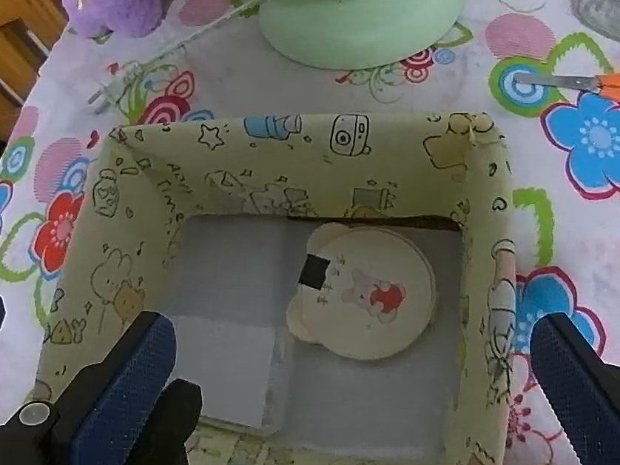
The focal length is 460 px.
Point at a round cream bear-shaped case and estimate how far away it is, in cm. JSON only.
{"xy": [370, 291], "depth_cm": 23.7}
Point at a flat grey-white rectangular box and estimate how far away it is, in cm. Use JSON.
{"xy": [226, 365], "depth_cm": 20.7}
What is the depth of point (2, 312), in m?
0.140
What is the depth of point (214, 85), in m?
0.349
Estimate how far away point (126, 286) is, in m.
0.216
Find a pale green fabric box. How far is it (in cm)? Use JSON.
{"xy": [282, 129], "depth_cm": 19.7}
